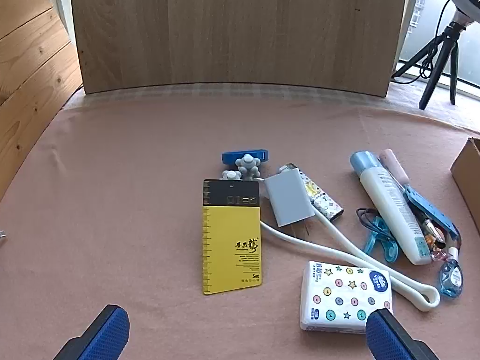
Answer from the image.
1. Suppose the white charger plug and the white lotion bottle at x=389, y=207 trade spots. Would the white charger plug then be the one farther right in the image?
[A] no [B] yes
B
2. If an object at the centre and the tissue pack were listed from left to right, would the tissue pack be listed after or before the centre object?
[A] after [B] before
A
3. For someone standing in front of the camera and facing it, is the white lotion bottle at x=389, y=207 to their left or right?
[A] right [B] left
B
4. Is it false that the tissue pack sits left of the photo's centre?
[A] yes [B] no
A
